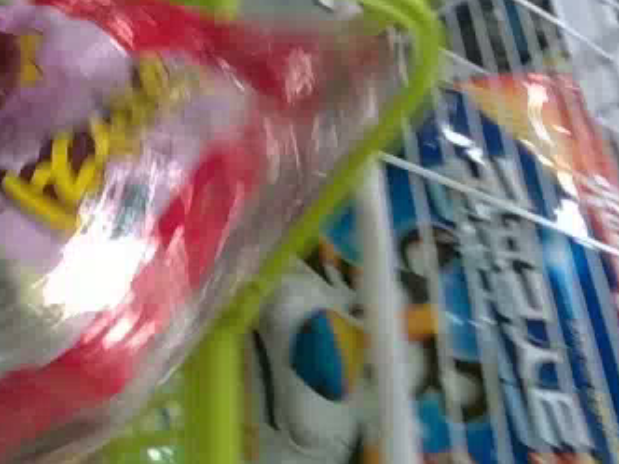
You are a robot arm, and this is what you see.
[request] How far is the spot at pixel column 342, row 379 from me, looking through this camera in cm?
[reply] 45.3
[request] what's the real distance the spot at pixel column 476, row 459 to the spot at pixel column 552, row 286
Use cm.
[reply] 10.1
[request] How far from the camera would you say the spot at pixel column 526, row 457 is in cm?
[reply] 40.3
